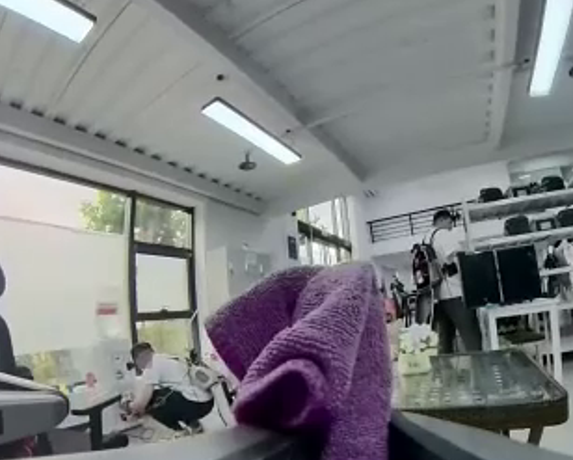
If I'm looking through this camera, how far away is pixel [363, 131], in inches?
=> approx. 127.9in
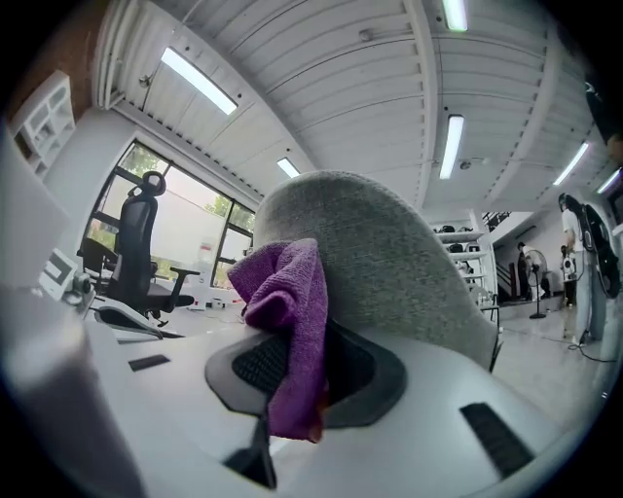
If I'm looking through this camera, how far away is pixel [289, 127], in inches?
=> approx. 71.5in
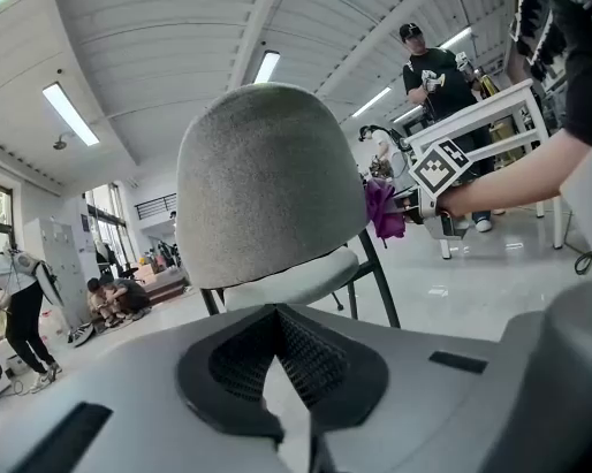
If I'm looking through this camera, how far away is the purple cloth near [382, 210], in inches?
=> approx. 13.9in
